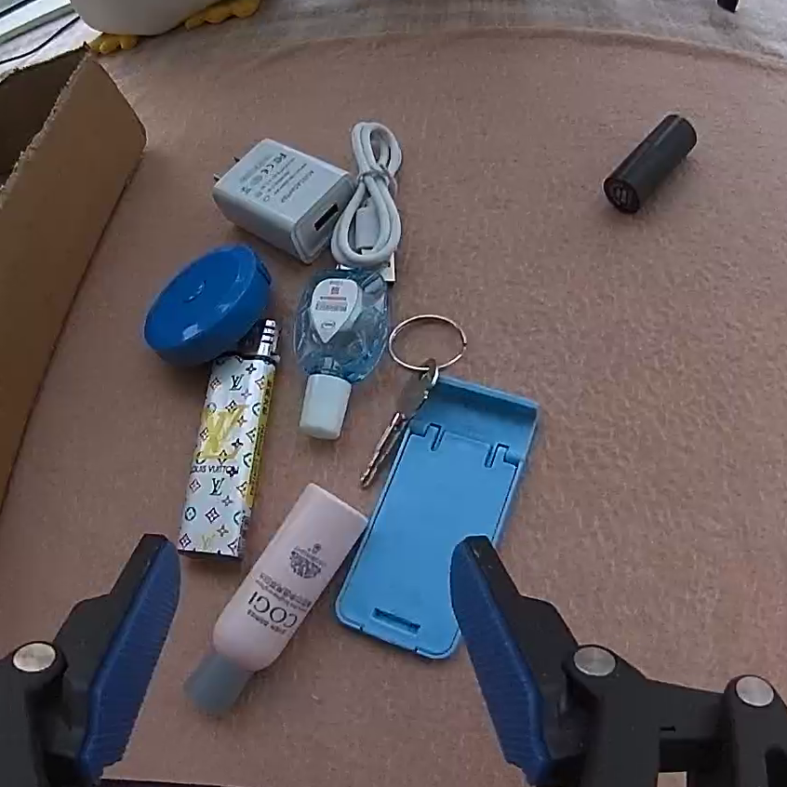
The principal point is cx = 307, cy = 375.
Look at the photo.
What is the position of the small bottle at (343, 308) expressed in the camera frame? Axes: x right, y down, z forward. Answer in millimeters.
(10, -28, 178)

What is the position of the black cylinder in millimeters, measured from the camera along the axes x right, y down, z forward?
(135, -96, 172)

